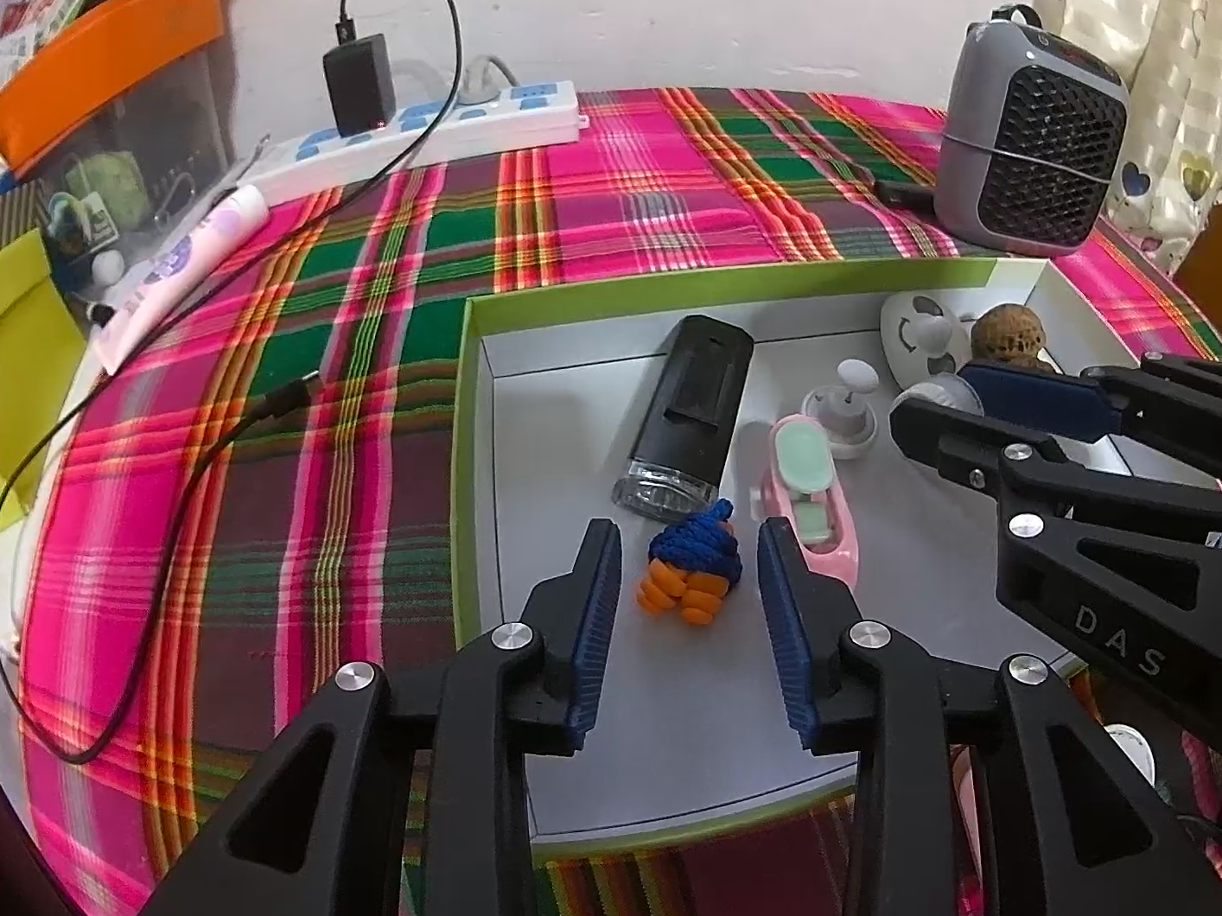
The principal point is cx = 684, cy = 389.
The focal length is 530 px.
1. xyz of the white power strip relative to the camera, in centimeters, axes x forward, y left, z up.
[29.4, 11.8, 17.1]
